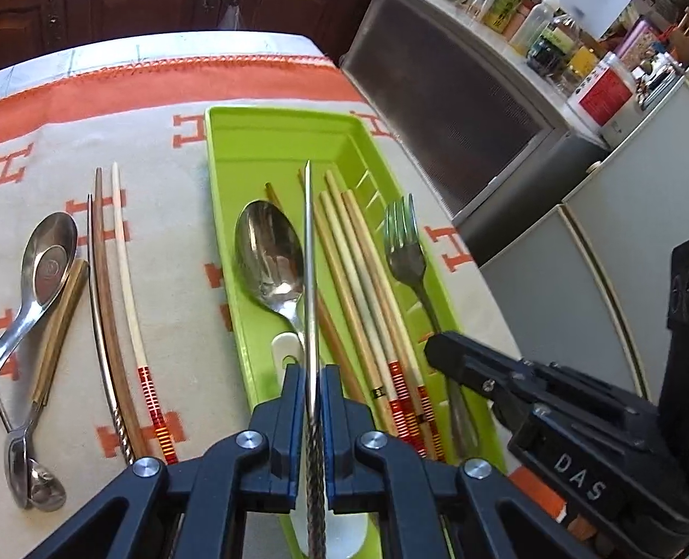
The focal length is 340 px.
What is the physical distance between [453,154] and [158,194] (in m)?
0.576

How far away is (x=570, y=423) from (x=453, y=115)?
0.640 m

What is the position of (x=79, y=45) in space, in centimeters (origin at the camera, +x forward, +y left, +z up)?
(42.2, 56.5, 52.7)

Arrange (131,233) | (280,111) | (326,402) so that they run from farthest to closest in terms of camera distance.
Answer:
(280,111), (131,233), (326,402)

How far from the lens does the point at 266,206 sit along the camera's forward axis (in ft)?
0.611

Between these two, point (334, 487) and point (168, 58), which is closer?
point (334, 487)

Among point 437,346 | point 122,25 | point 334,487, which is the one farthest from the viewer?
point 122,25

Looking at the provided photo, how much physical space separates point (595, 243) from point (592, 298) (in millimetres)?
86

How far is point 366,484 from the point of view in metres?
0.069

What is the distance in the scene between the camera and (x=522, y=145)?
48.4cm

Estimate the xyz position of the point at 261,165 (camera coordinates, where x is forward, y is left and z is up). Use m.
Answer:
(0.236, 0.061, 0.086)

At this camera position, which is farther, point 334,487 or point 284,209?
point 284,209

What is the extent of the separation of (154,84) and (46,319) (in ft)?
0.791

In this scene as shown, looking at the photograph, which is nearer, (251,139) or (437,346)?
(437,346)

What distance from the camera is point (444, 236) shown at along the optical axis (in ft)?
0.916

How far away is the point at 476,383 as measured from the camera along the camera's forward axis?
134 mm

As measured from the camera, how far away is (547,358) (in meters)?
0.516

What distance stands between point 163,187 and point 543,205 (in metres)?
0.604

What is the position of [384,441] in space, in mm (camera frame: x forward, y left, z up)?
(79, -11, -42)

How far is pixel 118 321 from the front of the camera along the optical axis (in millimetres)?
152

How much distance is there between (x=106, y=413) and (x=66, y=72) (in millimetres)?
359

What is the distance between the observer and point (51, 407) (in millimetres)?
115

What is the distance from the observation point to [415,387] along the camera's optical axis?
192 mm
